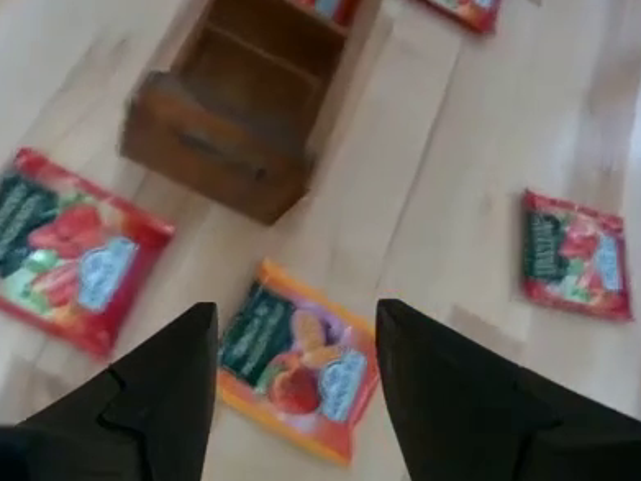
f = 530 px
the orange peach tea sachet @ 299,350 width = 72 millimetres
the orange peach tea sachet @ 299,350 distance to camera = 238 millimetres
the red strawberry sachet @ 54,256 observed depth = 217 millimetres
